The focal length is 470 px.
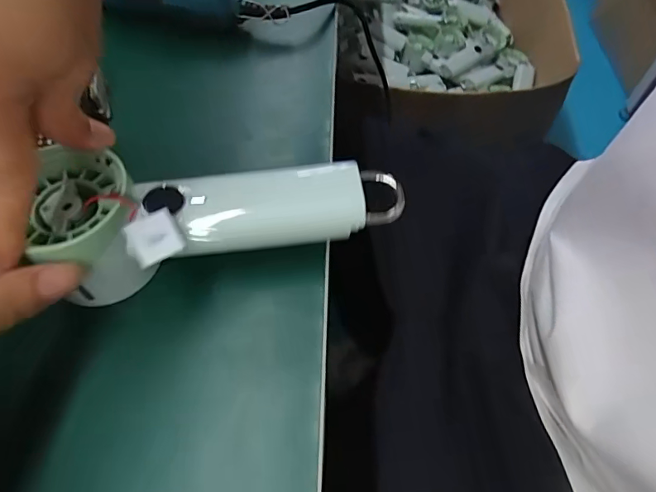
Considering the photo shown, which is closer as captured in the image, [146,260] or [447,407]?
[146,260]

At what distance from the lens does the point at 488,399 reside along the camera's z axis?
351 mm

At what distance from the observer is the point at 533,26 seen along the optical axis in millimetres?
1317

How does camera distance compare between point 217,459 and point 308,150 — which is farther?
point 308,150

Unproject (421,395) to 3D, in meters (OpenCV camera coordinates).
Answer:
(0.073, 0.117, 0.366)

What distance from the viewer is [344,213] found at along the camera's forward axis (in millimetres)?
235

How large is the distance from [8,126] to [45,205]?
0.081 m

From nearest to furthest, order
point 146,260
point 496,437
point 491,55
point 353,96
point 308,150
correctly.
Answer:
point 146,260 → point 496,437 → point 308,150 → point 353,96 → point 491,55

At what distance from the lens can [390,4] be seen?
43.84 inches

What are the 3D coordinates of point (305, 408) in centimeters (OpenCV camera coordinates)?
(-1.1, 7.7, 22.5)

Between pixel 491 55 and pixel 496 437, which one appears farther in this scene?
pixel 491 55

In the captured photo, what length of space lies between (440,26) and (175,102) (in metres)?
0.884

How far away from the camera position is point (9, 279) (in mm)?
189

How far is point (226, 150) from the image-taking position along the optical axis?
466 millimetres

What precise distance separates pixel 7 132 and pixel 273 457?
16.8cm

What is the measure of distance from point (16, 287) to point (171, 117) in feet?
0.880

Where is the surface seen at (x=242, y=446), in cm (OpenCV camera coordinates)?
(-3.9, 9.2, 21.7)

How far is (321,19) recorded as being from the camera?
37.4 centimetres

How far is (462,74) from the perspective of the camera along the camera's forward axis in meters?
1.052

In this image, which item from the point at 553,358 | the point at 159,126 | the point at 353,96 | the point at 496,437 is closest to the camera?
the point at 553,358

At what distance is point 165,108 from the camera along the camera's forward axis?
0.413 metres

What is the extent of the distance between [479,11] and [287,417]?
1246 millimetres

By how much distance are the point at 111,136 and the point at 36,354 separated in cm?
11.6
